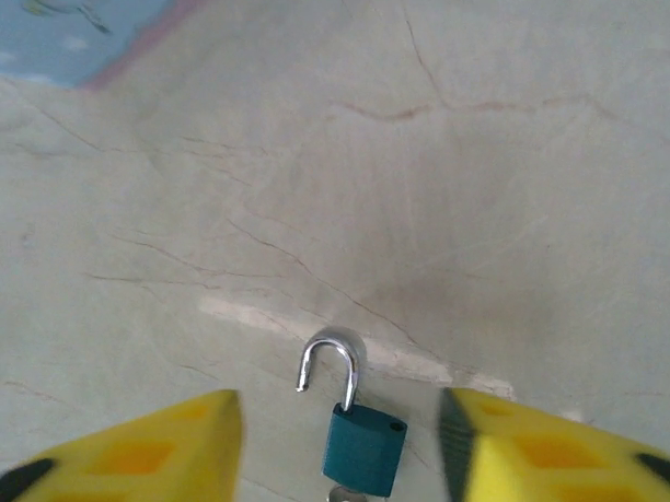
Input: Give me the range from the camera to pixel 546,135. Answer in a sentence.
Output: That's 0.115 m.
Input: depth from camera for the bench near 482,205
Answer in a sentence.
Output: It's roughly 0.123 m from the lens.
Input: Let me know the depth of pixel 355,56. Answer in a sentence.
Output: I'd estimate 0.125 m.
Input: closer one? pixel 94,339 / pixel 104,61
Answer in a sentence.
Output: That's pixel 104,61.
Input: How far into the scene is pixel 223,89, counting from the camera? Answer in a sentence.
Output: Pixel 223,89 sits about 0.139 m away.
